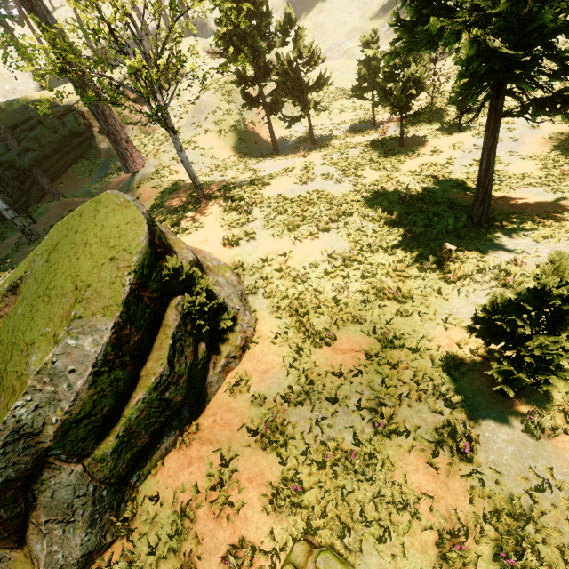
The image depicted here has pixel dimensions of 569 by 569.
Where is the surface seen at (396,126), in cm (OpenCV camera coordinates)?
(875, -1228, 2214)

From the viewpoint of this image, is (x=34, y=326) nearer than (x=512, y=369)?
No

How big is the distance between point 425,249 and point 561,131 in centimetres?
1616

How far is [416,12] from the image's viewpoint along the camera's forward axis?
862 cm

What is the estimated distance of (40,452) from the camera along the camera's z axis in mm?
5156

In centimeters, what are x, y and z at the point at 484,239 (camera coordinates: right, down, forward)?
(729, -163, 1034)

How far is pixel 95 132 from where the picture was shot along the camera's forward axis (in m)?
30.9

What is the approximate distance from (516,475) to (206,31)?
7077 centimetres

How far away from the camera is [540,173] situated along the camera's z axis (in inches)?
573

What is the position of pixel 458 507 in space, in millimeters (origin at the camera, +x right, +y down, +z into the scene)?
(3179, 4073, 5203)

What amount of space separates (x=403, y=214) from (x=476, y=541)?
11368 millimetres

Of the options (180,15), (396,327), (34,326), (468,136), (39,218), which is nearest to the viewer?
(34,326)

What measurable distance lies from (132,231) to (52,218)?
2125cm

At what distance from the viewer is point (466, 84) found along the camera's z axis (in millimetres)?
7418

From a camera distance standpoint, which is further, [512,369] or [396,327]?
[396,327]

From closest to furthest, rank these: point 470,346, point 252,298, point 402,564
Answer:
1. point 402,564
2. point 470,346
3. point 252,298

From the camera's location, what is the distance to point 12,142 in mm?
25328

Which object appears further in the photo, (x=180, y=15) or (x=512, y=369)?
(x=180, y=15)

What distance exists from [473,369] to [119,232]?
8.87m

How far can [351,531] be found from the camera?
528 centimetres

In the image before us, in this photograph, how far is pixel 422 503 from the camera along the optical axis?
17.6ft

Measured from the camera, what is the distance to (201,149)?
2523 centimetres

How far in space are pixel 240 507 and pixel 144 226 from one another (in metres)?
6.36
